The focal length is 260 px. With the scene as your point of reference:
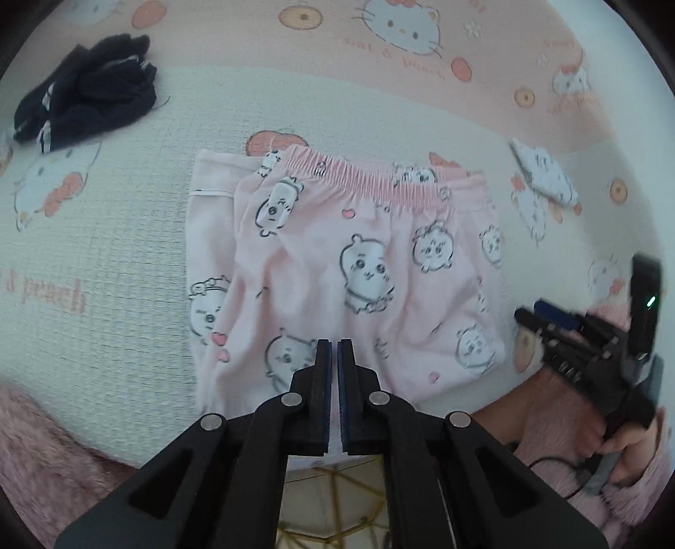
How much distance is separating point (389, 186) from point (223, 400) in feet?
0.56

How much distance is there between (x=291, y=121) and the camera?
20.4 centimetres

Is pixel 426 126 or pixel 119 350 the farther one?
pixel 426 126

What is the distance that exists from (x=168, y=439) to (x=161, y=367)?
46mm

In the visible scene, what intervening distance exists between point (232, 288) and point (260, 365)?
4.1 cm

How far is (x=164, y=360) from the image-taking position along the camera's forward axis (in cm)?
12.6

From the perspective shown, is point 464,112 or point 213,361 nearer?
point 213,361

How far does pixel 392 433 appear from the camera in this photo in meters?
0.06

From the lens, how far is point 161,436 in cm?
11.1

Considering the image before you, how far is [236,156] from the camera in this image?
0.17 m

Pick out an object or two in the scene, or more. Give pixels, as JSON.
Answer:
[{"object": "fluffy pink sleeve", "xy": [648, 483]}]

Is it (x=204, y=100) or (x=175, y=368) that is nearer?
(x=175, y=368)

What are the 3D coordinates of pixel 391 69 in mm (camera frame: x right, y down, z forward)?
(95, -333, 305)

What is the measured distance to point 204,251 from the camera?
5.46 inches

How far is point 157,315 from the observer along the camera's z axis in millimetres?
131

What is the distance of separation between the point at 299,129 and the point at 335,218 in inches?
4.49

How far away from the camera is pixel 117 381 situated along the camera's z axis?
0.11m

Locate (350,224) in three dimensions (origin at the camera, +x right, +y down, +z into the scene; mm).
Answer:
(12, -33, 152)
